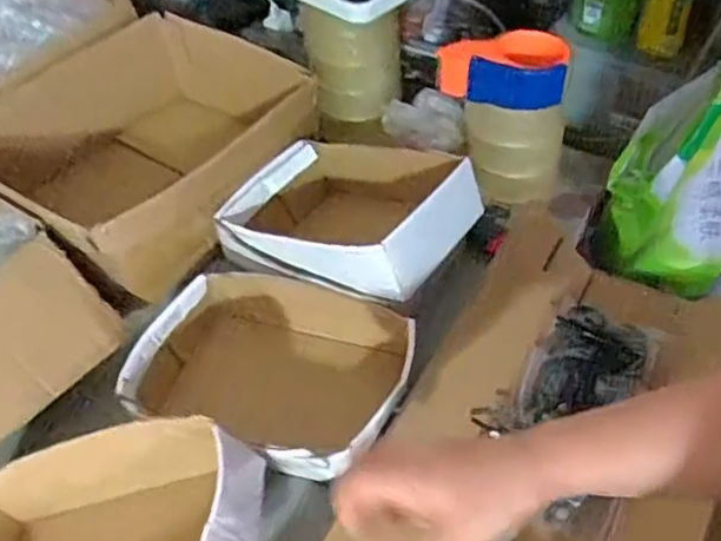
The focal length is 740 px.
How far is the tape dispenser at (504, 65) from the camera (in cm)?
81.0
